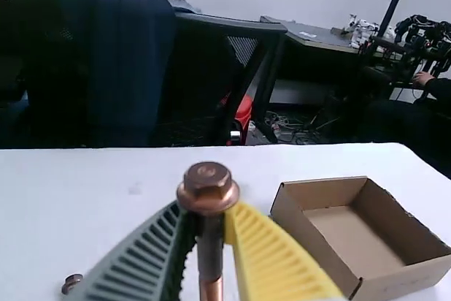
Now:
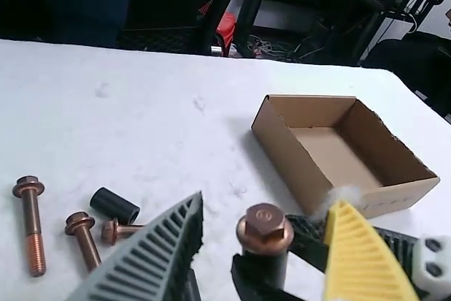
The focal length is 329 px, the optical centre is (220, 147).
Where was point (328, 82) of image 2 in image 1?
[341, 160]
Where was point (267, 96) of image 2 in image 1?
[282, 184]
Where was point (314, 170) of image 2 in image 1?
[330, 255]
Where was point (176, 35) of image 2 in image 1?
[198, 125]
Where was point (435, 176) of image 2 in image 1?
out of view
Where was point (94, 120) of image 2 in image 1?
[129, 216]
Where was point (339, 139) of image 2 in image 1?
[356, 217]
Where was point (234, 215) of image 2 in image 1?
out of view
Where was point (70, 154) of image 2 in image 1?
[109, 250]
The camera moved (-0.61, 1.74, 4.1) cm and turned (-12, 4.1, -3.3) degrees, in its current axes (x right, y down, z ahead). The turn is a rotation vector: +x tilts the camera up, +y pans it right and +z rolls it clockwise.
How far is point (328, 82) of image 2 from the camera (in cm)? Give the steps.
Match in image 1: (341, 160)
Lens distortion: small
Without the rotation = (341, 160) rotated by (12, -4.1, 3.3) degrees = (317, 97)
Disparity in y = 97 - 82 = 15 px
Pixels from centre = 97 - 147 = -50 px
Depth = (focal length × move down - pixels from centre × move ahead) / disparity = (329 × 1.74 - (-50) × 4.1) / 15 = (572.46 - (-205)) / 15 = 777.46 / 15 = 51.8 cm
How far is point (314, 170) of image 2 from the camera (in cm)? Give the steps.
Match in image 1: (330, 255)
Lens distortion: small
Without the rotation = (330, 255) rotated by (12, -4.1, 3.3) degrees = (296, 186)
Disparity in x = 296 - 314 = -18 px
Pixels from centre = 296 - 220 = 76 px
Depth = (focal length × move right - pixels from centre × move ahead) / disparity = (329 × (-0.61) - 76 × 4.1) / (-18) = (-200.69 - 311.6) / (-18) = -512.29 / (-18) = 28.5 cm
